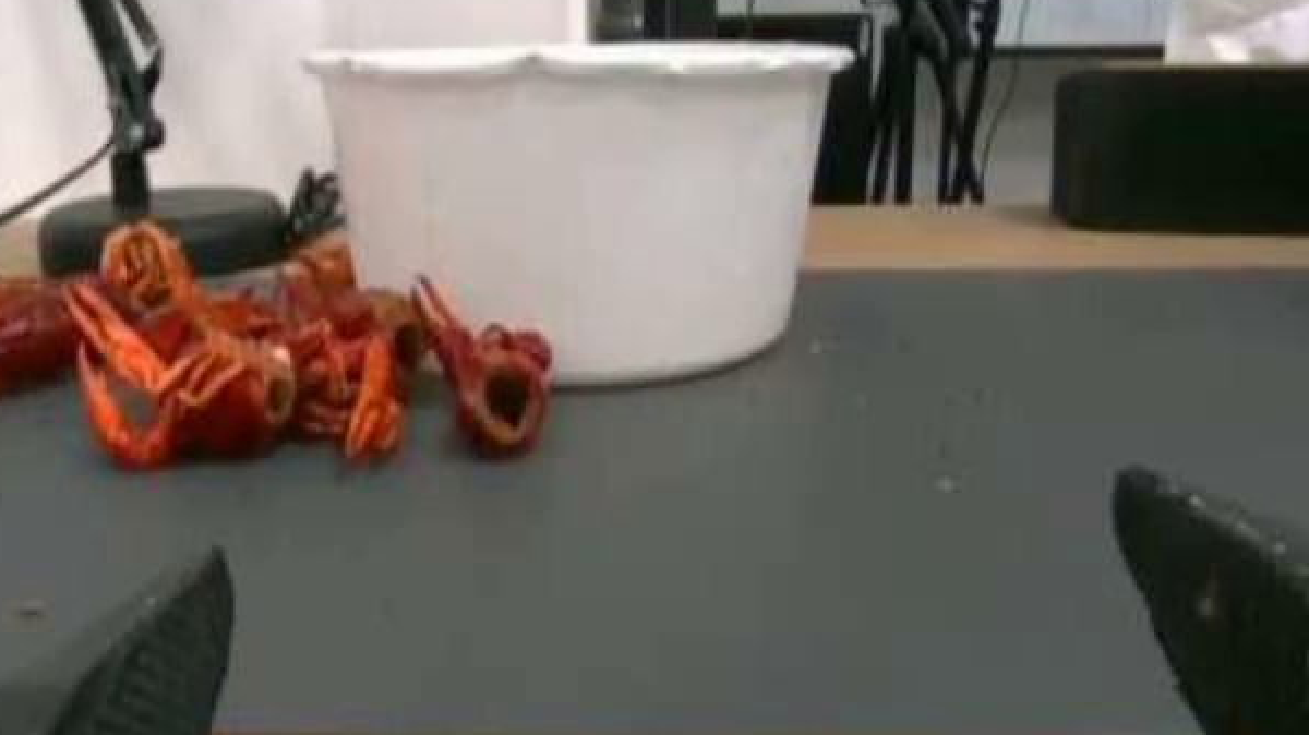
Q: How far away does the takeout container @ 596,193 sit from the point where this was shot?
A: About 36.6 cm
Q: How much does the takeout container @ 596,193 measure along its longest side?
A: About 17.8 cm
